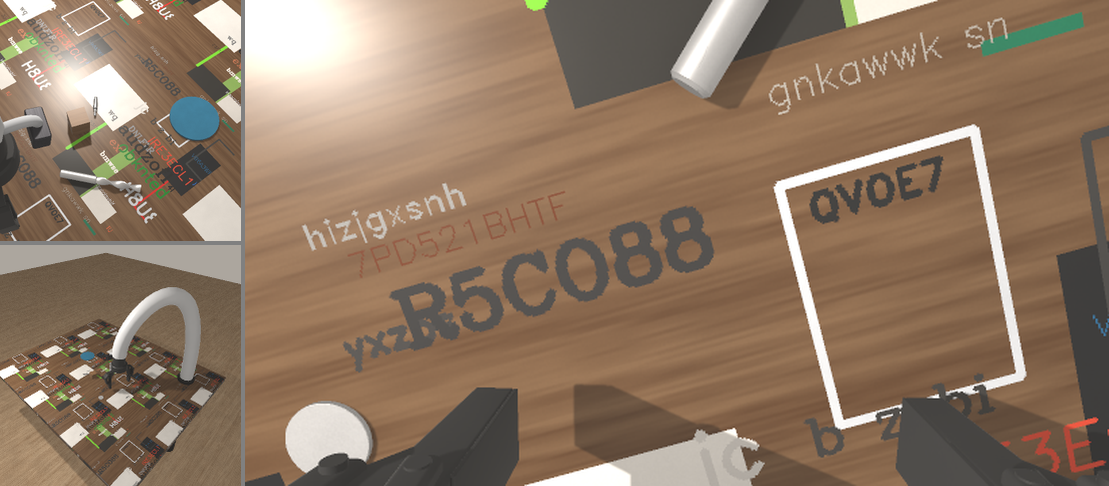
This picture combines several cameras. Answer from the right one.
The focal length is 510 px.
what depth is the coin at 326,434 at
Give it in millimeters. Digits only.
154

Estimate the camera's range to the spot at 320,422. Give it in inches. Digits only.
6.0

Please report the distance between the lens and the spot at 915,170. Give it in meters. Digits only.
0.145

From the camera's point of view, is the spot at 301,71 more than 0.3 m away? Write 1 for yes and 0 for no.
0

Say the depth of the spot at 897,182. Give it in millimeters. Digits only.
145

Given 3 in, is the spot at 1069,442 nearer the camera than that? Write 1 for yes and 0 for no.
0

